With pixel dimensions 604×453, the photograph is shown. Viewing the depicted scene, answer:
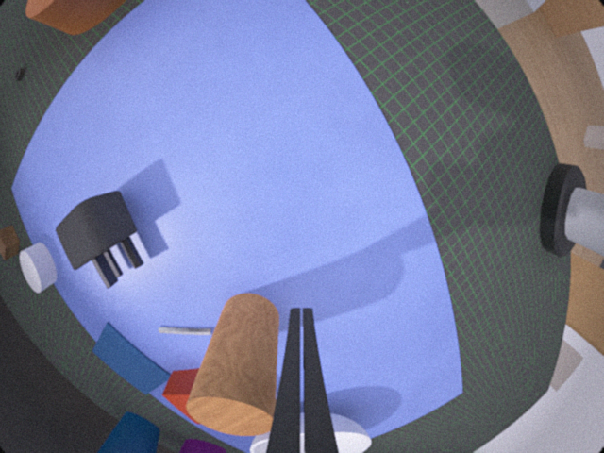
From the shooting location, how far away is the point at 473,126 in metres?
0.107

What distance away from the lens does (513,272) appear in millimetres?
140

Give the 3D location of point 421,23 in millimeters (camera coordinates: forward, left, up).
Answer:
(88, -72, 122)

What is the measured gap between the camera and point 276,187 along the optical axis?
0.112 metres

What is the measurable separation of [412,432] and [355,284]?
307 mm

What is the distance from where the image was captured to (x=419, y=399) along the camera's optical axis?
17.8 centimetres

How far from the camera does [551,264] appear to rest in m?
0.145

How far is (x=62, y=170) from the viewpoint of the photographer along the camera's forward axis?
0.098 m

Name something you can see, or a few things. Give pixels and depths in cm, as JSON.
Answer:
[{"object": "tile", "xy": [128, 360], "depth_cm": 14.3}, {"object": "plug", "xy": [98, 234], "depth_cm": 8.0}, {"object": "cylinder", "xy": [239, 369], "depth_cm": 7.4}]

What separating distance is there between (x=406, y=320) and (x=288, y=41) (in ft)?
0.600

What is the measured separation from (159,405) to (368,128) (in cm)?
31.9

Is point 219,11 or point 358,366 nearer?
point 219,11

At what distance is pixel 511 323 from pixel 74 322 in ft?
1.481

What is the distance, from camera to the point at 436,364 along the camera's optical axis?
0.161m

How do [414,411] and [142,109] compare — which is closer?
[142,109]

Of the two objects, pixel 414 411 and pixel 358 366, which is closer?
pixel 358 366

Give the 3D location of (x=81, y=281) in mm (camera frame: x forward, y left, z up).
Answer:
(122, 175, -44)

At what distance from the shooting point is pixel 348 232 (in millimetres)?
120
